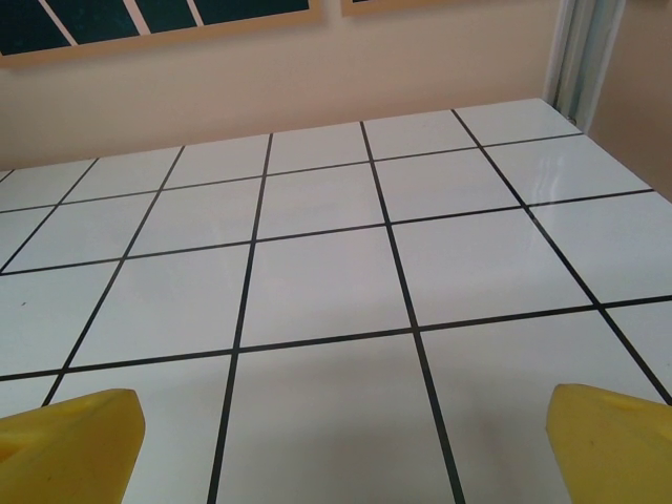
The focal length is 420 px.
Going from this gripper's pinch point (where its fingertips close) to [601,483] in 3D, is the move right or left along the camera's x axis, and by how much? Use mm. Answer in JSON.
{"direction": "right", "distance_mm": 47}

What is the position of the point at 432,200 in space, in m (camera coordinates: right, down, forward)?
(0.075, -0.044, 0.321)

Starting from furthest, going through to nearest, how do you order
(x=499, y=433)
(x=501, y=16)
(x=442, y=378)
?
(x=501, y=16)
(x=442, y=378)
(x=499, y=433)

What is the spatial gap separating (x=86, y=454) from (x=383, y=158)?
0.35 meters

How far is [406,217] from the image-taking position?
1.005 ft

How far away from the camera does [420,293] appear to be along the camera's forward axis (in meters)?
0.25

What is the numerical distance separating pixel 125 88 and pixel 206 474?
40.7cm

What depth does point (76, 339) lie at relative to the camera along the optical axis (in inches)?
9.87

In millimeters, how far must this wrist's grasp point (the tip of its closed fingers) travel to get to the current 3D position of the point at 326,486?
97

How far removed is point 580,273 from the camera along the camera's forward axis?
0.24 metres

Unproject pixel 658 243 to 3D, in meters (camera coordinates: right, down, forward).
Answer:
(0.201, -0.008, 0.255)

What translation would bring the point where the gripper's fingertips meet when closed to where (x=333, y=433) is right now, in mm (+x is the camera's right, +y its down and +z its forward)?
(-3, 45, 93)

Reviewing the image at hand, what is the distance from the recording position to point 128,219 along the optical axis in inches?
13.92

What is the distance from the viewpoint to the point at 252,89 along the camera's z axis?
17.41 inches

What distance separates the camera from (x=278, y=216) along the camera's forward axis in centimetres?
32.8

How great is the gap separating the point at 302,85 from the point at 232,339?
0.31 m

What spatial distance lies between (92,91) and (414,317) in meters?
0.42

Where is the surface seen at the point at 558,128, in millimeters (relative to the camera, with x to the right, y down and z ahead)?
(210, -120, 388)

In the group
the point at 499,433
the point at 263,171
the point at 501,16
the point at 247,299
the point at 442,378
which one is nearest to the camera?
the point at 499,433

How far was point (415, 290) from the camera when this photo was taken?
9.81 inches

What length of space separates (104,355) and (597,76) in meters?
0.50

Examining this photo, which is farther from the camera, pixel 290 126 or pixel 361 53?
pixel 290 126

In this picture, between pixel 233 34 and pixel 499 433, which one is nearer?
pixel 499 433

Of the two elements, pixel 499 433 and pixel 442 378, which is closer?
pixel 499 433

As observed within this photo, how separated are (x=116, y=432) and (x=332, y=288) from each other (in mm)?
181

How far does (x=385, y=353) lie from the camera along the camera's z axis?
0.22 meters

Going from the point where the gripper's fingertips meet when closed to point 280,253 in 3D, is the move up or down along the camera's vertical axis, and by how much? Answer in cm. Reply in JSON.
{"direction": "up", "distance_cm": 3.6}
